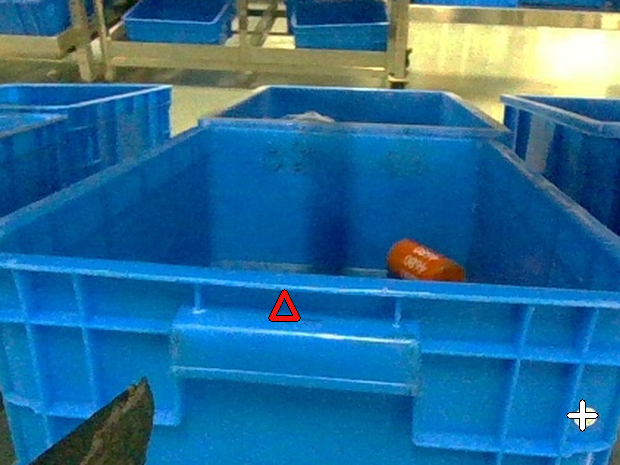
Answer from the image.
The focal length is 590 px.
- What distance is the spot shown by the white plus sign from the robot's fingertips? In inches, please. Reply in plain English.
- Around 7.9 in, I'd say.
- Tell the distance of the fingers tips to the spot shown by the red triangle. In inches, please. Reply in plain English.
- 5.8 in in a straight line.
